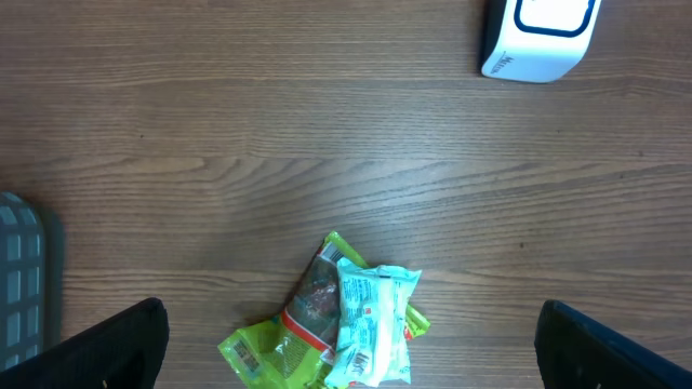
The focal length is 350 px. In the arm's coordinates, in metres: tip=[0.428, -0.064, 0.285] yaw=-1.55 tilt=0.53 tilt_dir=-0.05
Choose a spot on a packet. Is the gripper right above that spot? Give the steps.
Packet: at (277, 351)
Going straight down, the gripper lands at: (335, 245)
Offset right in the image ≈ -0.054 m
Offset up in the image ≈ -0.099 m
Image right, in the arm's axes = (cos(yaw), sin(yaw)) = (cos(-1.55), sin(-1.55)) = (0.021, -1.000)
Image up, in the arm's axes = (-sin(yaw), cos(yaw)) = (1.000, 0.021)
Move = offset right × image right + offset up × image up = -0.054 × (0.021, -1.000) + (-0.099) × (1.000, 0.021) = (-0.100, 0.052) m
Goal = tip + move = (0.428, -0.064) + (-0.100, 0.052) = (0.328, -0.012) m
Length of the move = √((-0.100)² + 0.052²) = 0.113 m
Lined up (within 0.02 m)? 0.113 ≥ 0.02, so no
